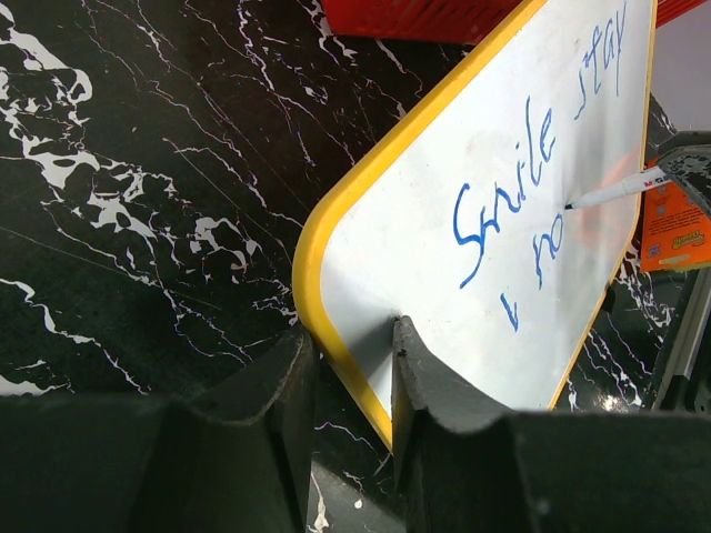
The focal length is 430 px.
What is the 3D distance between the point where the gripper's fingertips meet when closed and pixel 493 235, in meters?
0.080

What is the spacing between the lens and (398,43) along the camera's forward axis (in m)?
0.376

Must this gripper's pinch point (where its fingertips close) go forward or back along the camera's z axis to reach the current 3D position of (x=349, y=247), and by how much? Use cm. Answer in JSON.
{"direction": "back", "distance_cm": 3.0}

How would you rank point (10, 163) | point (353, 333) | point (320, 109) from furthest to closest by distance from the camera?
point (320, 109) > point (10, 163) > point (353, 333)

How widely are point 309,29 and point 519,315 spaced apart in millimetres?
266

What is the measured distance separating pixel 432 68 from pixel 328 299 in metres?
0.340

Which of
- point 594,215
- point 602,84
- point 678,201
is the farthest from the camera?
point 678,201

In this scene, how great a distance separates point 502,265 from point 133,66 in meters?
0.250

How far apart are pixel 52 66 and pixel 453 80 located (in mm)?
237

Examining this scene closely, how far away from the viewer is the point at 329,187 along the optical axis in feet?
1.023

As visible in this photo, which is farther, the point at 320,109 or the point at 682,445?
the point at 320,109

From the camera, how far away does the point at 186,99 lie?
0.277 metres

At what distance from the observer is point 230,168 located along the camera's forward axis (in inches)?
11.05

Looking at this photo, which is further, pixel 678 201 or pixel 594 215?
pixel 678 201

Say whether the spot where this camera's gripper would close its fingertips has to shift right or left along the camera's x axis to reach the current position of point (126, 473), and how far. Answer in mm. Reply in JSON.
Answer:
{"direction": "left", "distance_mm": 16}

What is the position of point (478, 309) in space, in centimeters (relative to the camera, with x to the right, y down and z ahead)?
(5.3, 1.7, 18.9)

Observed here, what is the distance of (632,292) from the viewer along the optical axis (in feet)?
1.493

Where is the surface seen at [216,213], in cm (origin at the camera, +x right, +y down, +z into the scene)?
(-8.8, -3.6, 27.0)

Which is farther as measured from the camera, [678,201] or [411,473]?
[678,201]

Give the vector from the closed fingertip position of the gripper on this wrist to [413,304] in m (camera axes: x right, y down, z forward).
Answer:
(0.021, -0.007, 0.001)

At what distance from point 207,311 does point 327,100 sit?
0.596 ft

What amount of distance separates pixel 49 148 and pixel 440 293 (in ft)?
0.743

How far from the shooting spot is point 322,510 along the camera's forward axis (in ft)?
0.854

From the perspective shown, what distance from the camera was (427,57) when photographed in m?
0.388

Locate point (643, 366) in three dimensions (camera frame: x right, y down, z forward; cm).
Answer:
(29.2, 9.8, 43.7)

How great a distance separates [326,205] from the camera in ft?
0.364

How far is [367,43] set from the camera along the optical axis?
358 millimetres
